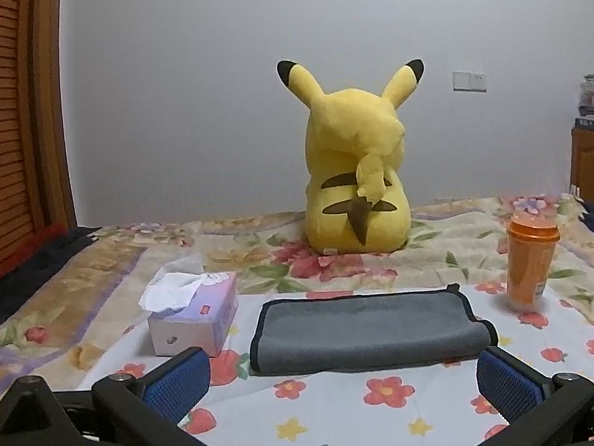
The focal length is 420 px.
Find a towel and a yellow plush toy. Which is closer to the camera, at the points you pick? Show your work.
Towel: at (371, 329), depth ≈ 53.7 cm
Yellow plush toy: at (357, 181), depth ≈ 84.0 cm
Compare the depths: 53.7 < 84.0
Closer to the camera: towel
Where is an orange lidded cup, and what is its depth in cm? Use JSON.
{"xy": [530, 265], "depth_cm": 56.3}
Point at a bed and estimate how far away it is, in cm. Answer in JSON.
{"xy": [64, 293], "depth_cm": 63.6}
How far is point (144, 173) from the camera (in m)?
1.774
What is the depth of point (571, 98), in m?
1.813
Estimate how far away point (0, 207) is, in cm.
66.4
